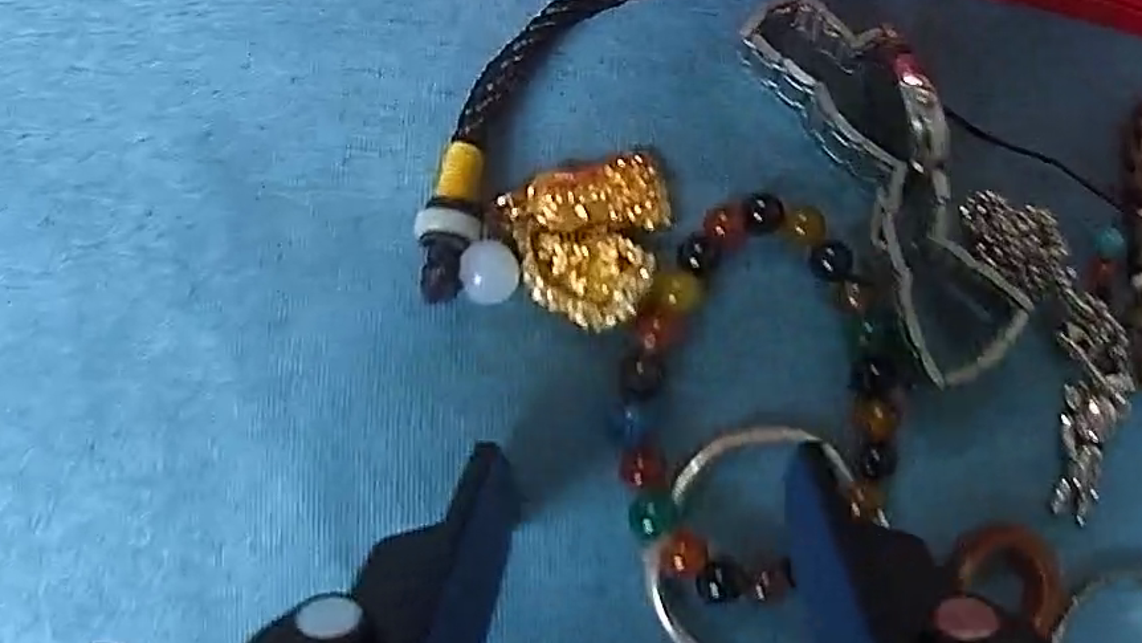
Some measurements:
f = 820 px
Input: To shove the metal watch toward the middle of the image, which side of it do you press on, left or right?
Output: Right.
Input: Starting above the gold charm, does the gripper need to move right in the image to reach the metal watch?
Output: Yes.
